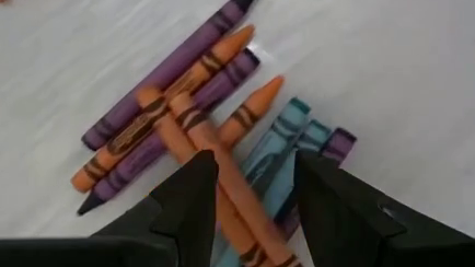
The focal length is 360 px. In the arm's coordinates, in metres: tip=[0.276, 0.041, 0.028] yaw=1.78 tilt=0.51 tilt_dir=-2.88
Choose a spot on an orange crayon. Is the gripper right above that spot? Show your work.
Orange crayon: at (234, 200)
Going straight down, the gripper lands at: (251, 167)
Gap right in the image ≈ -0.006 m
Gap up in the image ≈ -0.012 m
Image right, in the arm's axes = (cos(yaw), sin(yaw)) = (cos(1.78), sin(1.78)) = (-0.208, 0.978)
Image up, in the arm's axes = (-sin(yaw), cos(yaw)) = (-0.978, -0.208)
Move = gap right * image right + gap up * image up = -0.006 * (-0.208, 0.978) + (-0.012) * (-0.978, -0.208) = (0.013, -0.003) m
Target = tip + move = (0.276, 0.041) + (0.013, -0.003) = (0.289, 0.038) m
Length of the move = sqrt(0.013^2 + (-0.003)^2) = 0.013 m
Lined up (within 0.02 m)? 0.013 < 0.02, so yes
